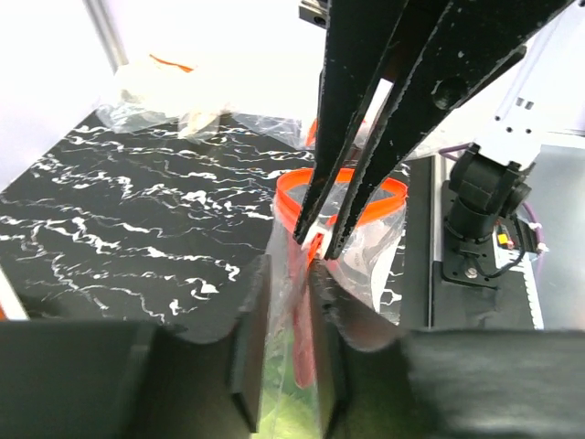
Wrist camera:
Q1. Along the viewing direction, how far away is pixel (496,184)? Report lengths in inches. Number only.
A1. 16.3

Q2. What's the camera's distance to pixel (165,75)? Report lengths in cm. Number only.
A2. 77.4

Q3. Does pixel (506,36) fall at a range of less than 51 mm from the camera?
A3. no

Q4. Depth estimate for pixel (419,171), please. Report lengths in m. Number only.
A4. 0.632

